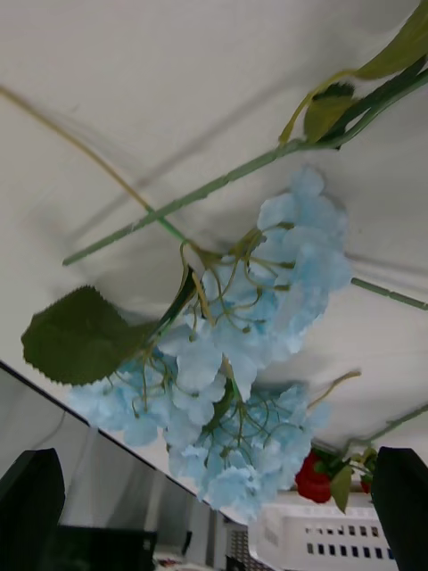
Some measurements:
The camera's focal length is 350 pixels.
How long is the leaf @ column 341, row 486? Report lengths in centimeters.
around 5.6 cm
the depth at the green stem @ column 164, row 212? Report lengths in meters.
Close to 0.248 m.
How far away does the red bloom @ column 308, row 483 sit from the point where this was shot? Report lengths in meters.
Its depth is about 0.532 m.
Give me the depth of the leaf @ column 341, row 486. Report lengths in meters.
Somewhere near 0.515 m.
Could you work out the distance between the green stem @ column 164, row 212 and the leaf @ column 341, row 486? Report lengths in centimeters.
The distance is about 49.5 cm.
